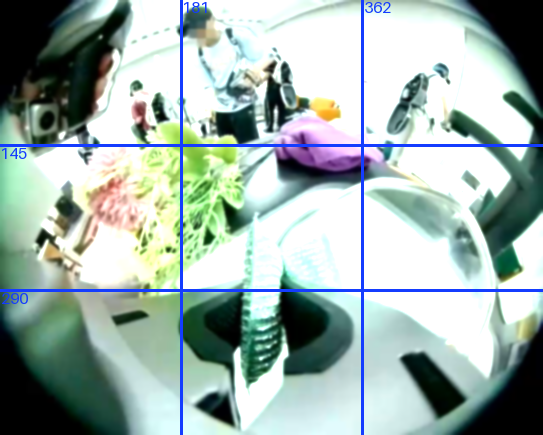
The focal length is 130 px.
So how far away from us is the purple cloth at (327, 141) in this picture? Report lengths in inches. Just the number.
4.8
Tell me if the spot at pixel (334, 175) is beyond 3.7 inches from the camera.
Yep.
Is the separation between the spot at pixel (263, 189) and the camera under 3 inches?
Nope.
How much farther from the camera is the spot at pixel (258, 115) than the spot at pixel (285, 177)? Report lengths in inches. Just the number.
113.4
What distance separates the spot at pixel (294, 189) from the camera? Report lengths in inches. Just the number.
5.7
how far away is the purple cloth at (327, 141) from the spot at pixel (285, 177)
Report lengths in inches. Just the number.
2.5
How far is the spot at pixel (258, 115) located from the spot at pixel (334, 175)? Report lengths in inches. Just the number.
158.7
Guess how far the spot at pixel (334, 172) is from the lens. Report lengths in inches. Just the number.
6.0
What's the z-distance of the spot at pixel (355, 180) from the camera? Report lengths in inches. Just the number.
5.6
